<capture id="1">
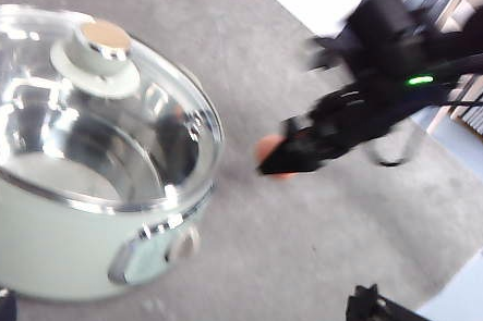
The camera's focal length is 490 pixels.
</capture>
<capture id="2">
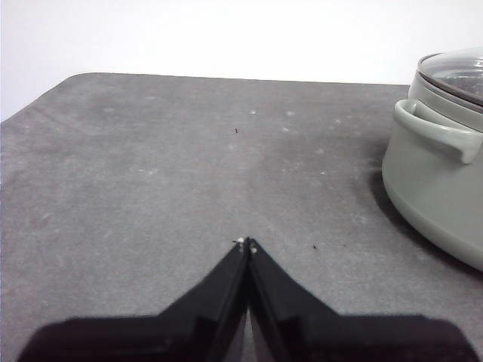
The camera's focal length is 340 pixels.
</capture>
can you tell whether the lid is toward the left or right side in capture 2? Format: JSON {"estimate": "right"}
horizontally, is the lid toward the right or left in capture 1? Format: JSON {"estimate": "left"}
